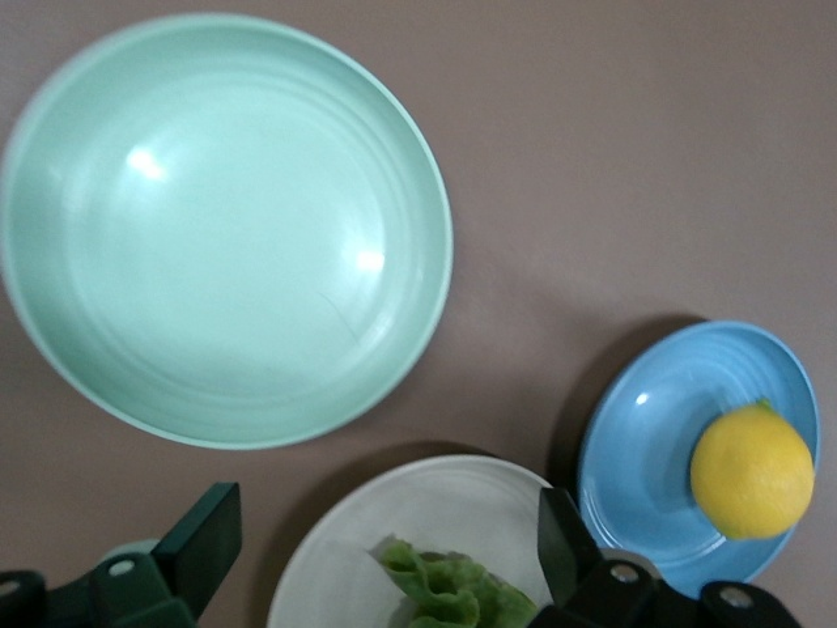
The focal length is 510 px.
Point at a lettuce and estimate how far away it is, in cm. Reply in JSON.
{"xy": [451, 590], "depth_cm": 29.0}
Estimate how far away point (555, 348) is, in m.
0.320
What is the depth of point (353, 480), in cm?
29.2
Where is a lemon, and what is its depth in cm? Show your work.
Position in the image: (752, 471)
Edge pixels: (703, 509), (802, 438)
Size in pixels = sqrt((802 - 703)**2 + (509 - 438)**2) = 122 px
Physical size ~ 7.5 cm
Depth = focal length * physical size / size in pixels = 510 * 7.5 / 122 = 31.4 cm
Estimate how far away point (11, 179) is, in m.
0.207
